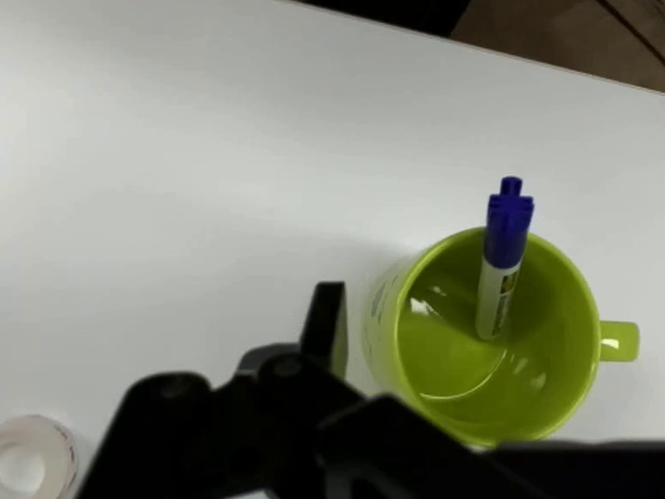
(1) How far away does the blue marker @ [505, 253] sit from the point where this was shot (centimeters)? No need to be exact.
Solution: The blue marker @ [505, 253] sits about 24 centimeters away.
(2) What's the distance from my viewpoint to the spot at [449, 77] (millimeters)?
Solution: About 349 millimeters.
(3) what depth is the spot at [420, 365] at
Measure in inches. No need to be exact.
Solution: I'd estimate 13 inches.
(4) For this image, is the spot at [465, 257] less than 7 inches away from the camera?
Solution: nope
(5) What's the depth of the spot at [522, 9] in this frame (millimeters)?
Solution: 1150 millimeters.
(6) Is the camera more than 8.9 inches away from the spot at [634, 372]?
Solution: yep
